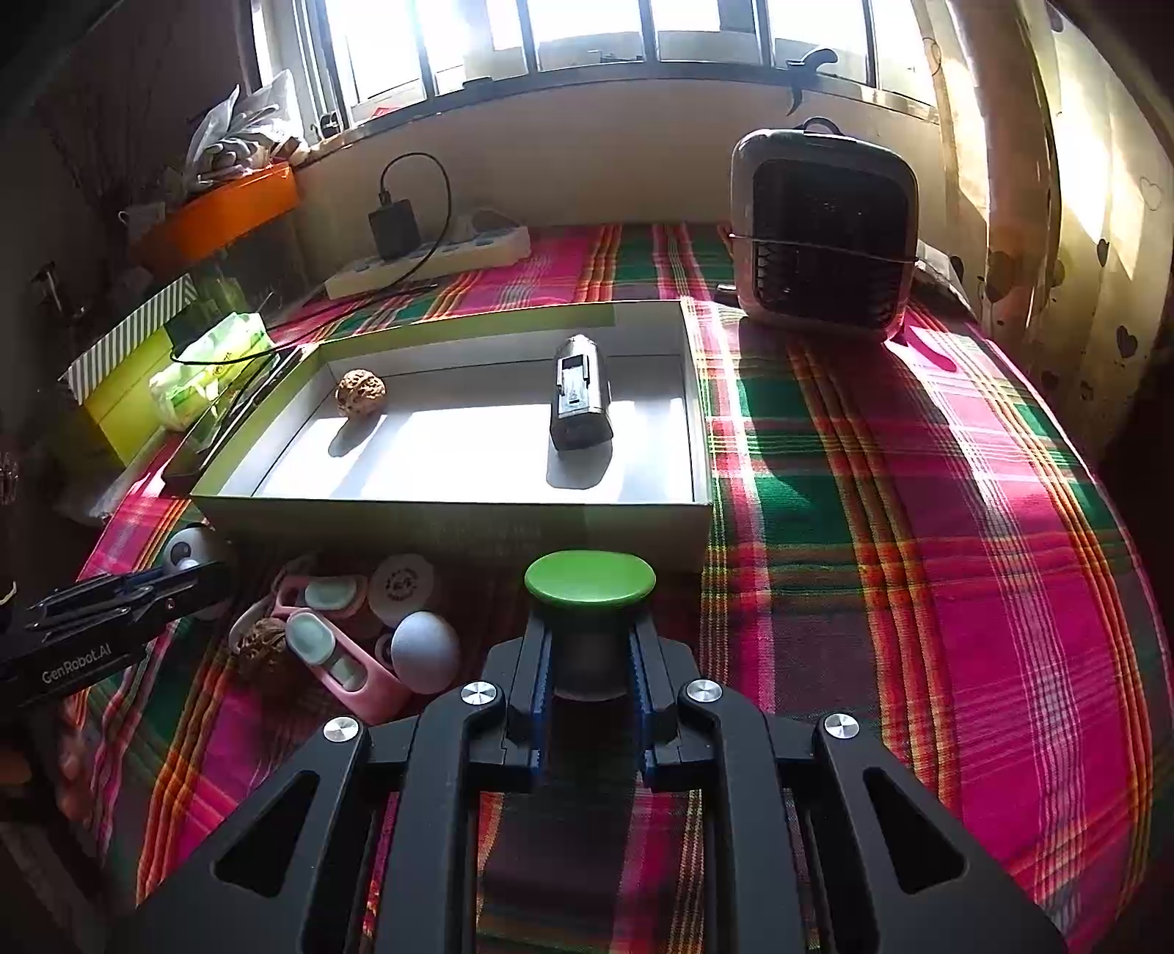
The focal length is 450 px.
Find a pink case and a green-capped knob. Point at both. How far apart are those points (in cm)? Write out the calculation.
Pink case: pixel (381, 697), depth ≈ 11.6 cm
Green-capped knob: pixel (569, 577), depth ≈ 11.3 cm
Offset in the image plane ≈ 7.0 cm
Depth offset = 11.6 − 11.3 = 0.3 cm
Straight-line distance = √(offset in the image plane² + depth offset²) = √(7.0² + 0.3²) = 7.0 cm
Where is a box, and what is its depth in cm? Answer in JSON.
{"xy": [458, 472], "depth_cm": 20.2}
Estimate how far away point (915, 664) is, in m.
0.113
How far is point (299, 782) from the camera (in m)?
0.051
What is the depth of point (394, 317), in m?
0.364
